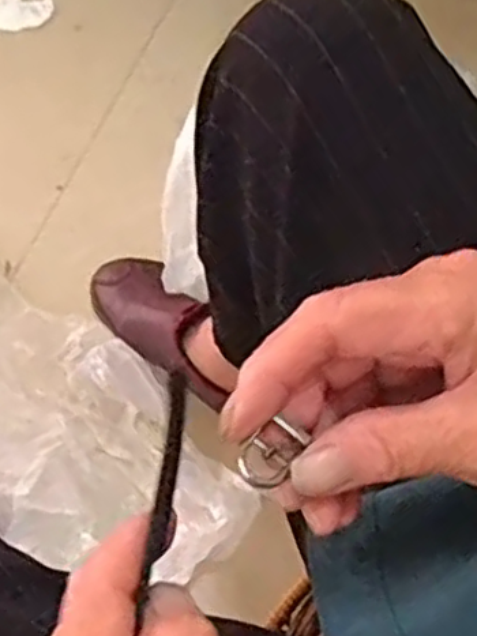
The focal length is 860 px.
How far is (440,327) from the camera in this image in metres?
0.226

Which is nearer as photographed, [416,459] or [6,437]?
[416,459]

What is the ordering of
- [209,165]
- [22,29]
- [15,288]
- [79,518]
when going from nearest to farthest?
[209,165] → [79,518] → [15,288] → [22,29]

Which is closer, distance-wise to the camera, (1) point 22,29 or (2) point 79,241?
(2) point 79,241

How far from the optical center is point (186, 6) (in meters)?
0.997

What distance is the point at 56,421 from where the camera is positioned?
2.573 feet

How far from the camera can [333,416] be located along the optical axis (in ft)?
0.854

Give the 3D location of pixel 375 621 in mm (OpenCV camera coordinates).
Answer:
(55, 122, 332)

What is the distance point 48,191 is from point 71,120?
8.7 cm

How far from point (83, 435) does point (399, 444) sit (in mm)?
616

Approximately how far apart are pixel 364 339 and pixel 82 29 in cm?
85.9

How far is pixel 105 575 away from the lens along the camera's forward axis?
0.769 feet

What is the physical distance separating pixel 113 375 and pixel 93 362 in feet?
0.074

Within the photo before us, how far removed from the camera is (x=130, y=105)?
0.958 m

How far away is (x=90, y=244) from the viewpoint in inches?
35.79

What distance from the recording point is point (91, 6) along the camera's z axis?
3.295 feet

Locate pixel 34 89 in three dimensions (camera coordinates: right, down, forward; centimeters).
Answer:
(-22.2, -24.9, 98.5)

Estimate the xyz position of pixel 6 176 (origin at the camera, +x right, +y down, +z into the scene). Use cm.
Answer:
(-24.5, -14.8, 94.2)

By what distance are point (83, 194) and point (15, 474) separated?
0.318m

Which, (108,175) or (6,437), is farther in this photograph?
(108,175)

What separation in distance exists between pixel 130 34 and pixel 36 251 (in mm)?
271

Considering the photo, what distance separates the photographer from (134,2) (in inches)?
39.41

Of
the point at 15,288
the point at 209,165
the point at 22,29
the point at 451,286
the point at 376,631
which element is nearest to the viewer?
the point at 451,286
